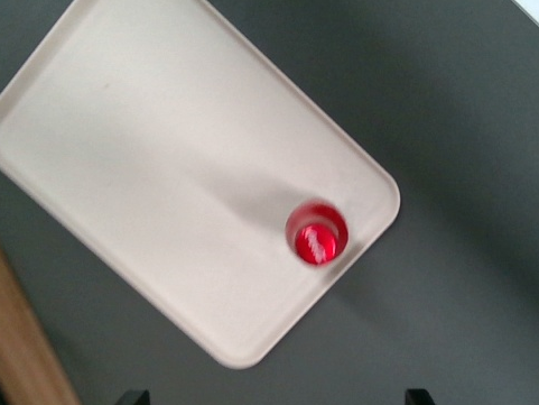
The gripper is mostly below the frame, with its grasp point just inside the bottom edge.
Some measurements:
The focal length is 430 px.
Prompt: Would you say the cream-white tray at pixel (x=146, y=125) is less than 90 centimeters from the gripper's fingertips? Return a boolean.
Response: True

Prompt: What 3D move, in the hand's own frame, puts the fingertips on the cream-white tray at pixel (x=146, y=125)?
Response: Left by 15.0 centimeters, up by 14.3 centimeters, forward by 30.7 centimeters

